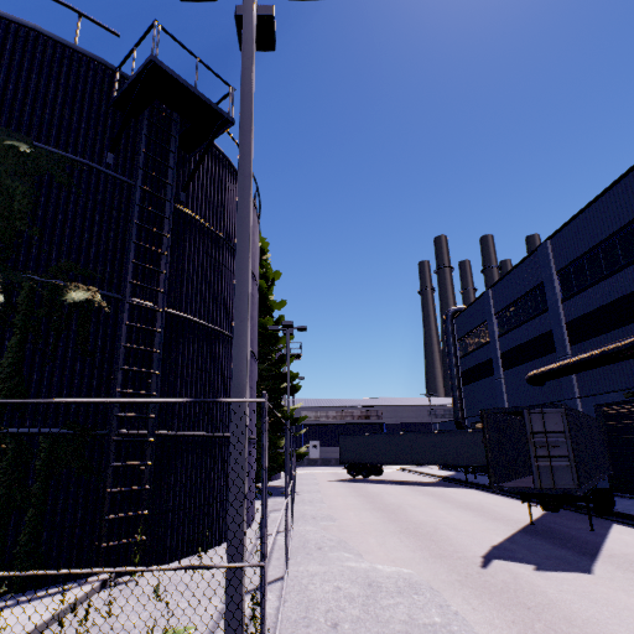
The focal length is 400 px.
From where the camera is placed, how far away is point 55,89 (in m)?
9.42

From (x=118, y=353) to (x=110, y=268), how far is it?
2125 mm

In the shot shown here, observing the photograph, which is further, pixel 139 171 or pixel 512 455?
pixel 512 455

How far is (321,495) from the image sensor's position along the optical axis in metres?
21.9

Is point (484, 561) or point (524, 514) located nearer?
point (484, 561)

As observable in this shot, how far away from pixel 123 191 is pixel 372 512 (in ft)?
49.0

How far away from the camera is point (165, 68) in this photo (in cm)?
929

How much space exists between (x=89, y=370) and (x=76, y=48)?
26.2ft

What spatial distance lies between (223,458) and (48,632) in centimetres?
597

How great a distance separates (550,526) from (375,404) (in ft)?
163

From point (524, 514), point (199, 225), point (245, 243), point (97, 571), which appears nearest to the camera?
point (97, 571)

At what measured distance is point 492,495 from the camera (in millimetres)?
21354

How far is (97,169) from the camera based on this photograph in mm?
9546

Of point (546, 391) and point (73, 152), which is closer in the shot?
point (73, 152)

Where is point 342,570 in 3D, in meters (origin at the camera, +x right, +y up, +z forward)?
(0.53, -5.48, 8.23)

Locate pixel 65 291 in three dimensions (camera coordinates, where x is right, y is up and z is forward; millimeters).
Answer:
(-5267, 513, 8070)

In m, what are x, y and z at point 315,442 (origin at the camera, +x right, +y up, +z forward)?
(-0.45, -19.82, 60.88)

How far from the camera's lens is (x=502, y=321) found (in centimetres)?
3212

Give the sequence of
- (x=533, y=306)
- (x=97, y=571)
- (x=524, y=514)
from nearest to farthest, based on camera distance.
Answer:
(x=97, y=571) → (x=524, y=514) → (x=533, y=306)

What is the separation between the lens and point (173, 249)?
1078cm

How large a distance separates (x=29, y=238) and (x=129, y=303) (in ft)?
7.65

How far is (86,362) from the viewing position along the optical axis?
8266 mm

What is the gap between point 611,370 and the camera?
2087 cm
